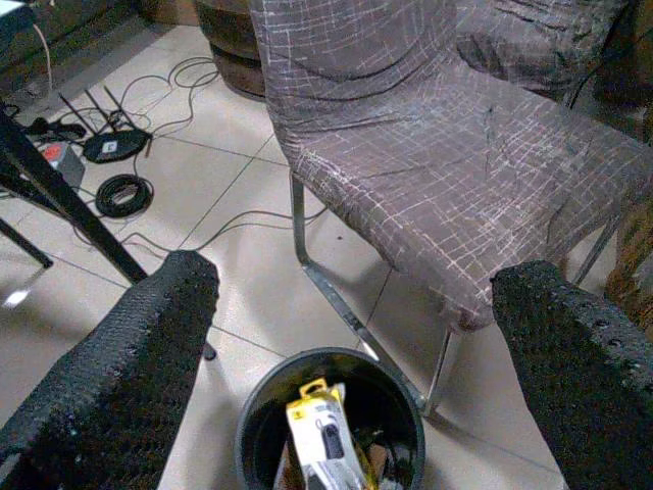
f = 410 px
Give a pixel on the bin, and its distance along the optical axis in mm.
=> 254,421, 588 mm
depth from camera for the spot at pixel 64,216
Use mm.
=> 509 mm.
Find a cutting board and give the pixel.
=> Not found.
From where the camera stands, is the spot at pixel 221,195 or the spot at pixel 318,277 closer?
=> The spot at pixel 318,277.
